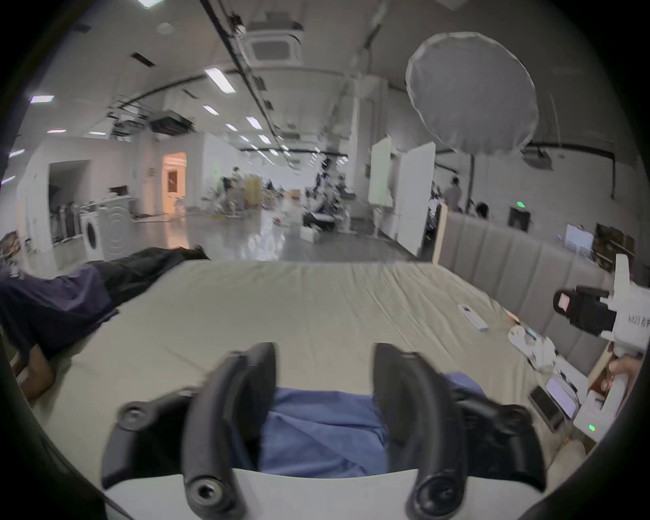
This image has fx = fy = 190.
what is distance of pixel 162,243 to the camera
About 2.690 m from the camera.
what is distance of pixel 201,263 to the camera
About 0.849 m from the camera.
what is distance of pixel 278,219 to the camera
About 4.859 m from the camera.
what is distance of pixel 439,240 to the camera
About 1.093 m from the camera.
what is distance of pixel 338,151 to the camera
About 6.757 m from the camera.
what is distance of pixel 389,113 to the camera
About 5.166 m from the camera.
